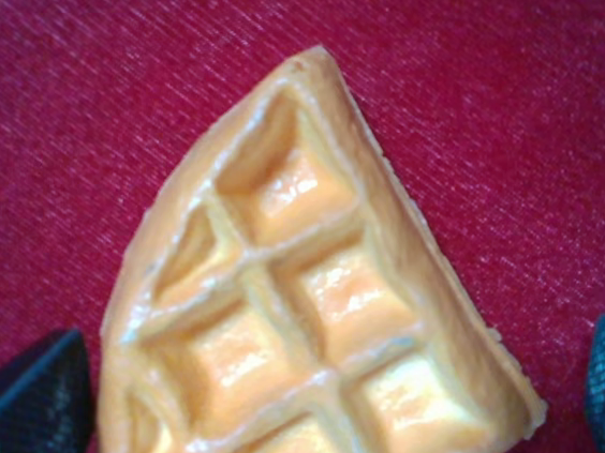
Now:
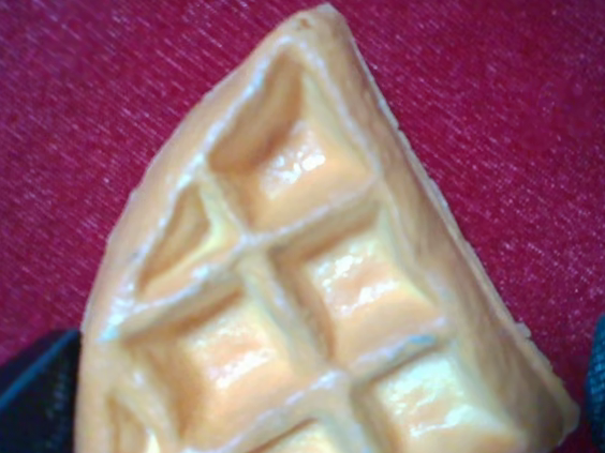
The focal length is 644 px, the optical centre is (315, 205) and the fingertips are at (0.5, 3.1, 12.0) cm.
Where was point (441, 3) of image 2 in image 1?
[421, 42]
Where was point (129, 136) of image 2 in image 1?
[141, 161]
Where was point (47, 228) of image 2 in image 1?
[67, 244]
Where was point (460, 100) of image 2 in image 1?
[439, 128]
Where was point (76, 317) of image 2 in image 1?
[91, 324]
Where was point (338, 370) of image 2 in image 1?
[329, 369]
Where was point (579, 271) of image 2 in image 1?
[548, 282]
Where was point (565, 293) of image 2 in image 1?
[536, 303]
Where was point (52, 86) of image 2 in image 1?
[71, 115]
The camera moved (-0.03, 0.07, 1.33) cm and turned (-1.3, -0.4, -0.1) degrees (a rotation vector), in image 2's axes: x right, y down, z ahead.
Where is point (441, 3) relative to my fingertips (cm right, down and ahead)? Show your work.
Same point in image 1: (421, 42)
Lens distortion: small
With the camera's turn undone = (421, 42) rotated by (1.3, 0.4, 0.1) degrees = (427, 26)
Shift in y = 26 - 3 = 23 px
Pixels from centre = 26 - 205 = -179 px
Depth = (focal length * move down - pixels from centre * move ahead) / shift = (644 * 0.07 - (-179) * 1.33) / 23 = (45.08 - (-238.07)) / 23 = 283.15 / 23 = 12.3 cm
Right of the camera = (x - centre x) * depth / focal length = (441 - 315) * 12.3 / 644 = 2.4 cm
Down from the camera = (y - centre y) * depth / focal length = (3 - 205) * 12.3 / 644 = -3.9 cm
From the fingertips = (right, down, depth) - fingertips = (2.4, -3.9, 12.3) - (0.5, 3.1, 12.0) = (1.9, -7.0, 0.3) cm
If I closed now, would that point be between the fingertips? no
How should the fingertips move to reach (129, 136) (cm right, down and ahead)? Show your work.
Same point in image 1: (141, 161)
Lens distortion: small
With the camera's turn undone = (141, 161) rotated by (1.3, 0.4, 0.1) degrees = (146, 146)
Shift in x = 146 - 129 = 17 px
Pixels from centre = 146 - 315 = -169 px
Depth = (focal length * move right - pixels from centre * move ahead) / shift = (644 * (-0.03) - (-169) * 1.33) / 17 = (-19.32 - (-224.77)) / 17 = 205.45 / 17 = 12.1 cm
Right of the camera = (x - centre x) * depth / focal length = (129 - 315) * 12.1 / 644 = -3.5 cm
Down from the camera = (y - centre y) * depth / focal length = (136 - 205) * 12.1 / 644 = -1.3 cm
From the fingertips = (right, down, depth) - fingertips = (-3.5, -1.3, 12.1) - (0.5, 3.1, 12.0) = (-4.0, -4.4, 0.1) cm
If I closed now, would that point be between the fingertips? no
